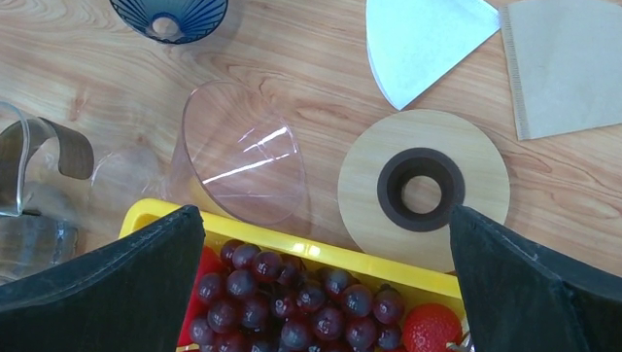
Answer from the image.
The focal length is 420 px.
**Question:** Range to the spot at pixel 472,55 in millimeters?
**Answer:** The z-distance from the camera to the spot at pixel 472,55 is 329 millimetres.

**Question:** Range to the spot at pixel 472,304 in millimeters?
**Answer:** The z-distance from the camera to the spot at pixel 472,304 is 82 millimetres.

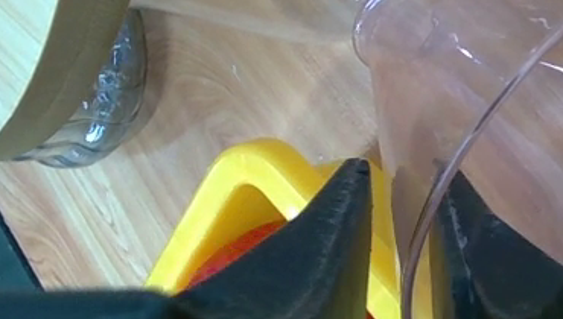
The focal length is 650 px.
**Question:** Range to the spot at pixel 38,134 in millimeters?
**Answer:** The z-distance from the camera to the spot at pixel 38,134 is 114 millimetres.

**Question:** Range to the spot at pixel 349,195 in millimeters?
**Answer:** The z-distance from the camera to the spot at pixel 349,195 is 119 millimetres.

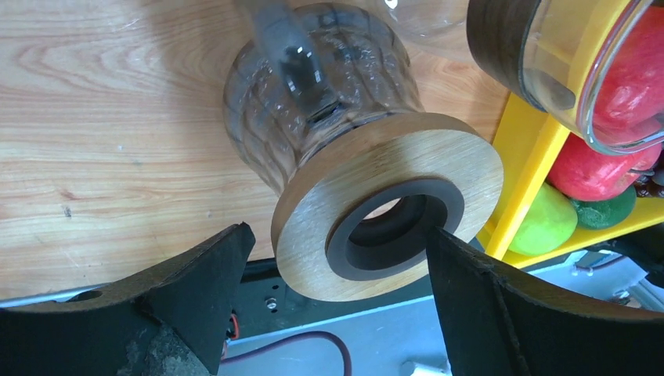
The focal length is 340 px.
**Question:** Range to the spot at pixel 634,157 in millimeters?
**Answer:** The z-distance from the camera to the spot at pixel 634,157 is 240 millimetres.

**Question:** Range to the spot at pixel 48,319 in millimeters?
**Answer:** The z-distance from the camera to the spot at pixel 48,319 is 47 millimetres.

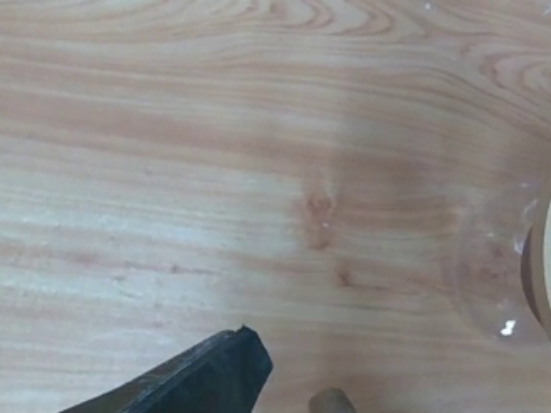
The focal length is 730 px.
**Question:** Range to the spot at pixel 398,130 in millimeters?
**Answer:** The z-distance from the camera to the spot at pixel 398,130 is 354 millimetres.

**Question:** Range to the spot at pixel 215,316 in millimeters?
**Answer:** The z-distance from the camera to the spot at pixel 215,316 is 344 millimetres.

